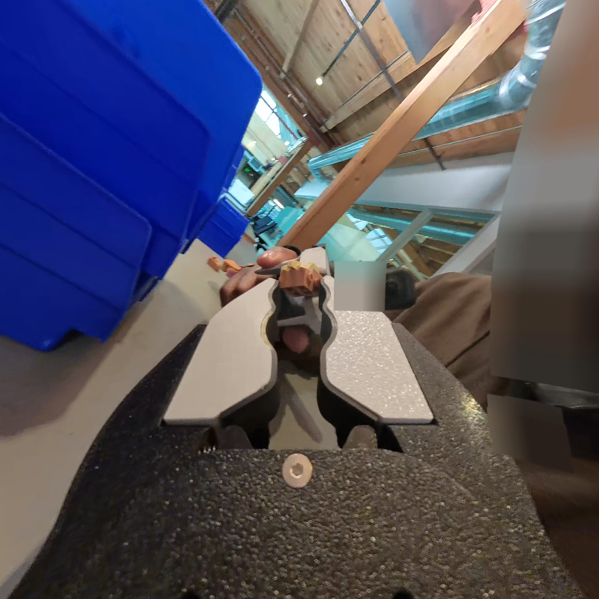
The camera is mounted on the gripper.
[request] depth of the surface at [446, 245]
A: 2.2 metres
B: 4.3 metres
[reply] B
[request] Depth to the surface at [484, 205], please.
A: 1.1 metres
B: 2.4 metres
[reply] B
[request] From the camera, how far is the surface at [311, 34]?
A: 3.8 metres
B: 2.1 metres
[reply] A
